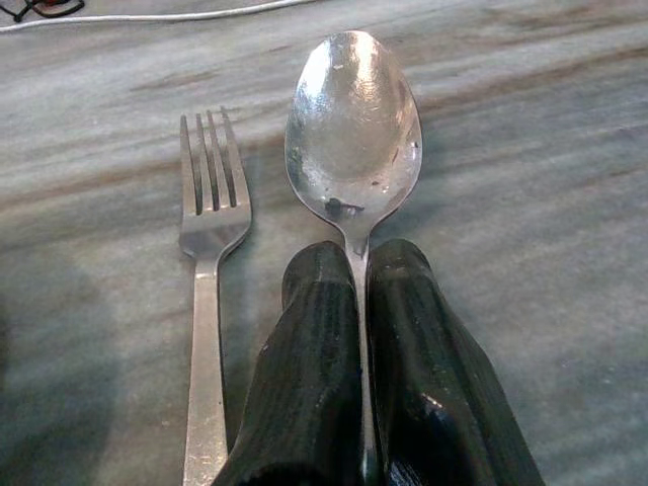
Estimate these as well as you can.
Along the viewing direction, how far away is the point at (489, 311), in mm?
101 millimetres
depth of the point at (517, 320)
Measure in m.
0.10 metres
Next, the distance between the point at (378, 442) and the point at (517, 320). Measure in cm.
5 centimetres
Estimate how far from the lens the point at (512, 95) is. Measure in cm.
16 centimetres
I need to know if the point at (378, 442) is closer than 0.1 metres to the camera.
yes
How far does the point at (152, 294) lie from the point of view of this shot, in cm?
12 centimetres
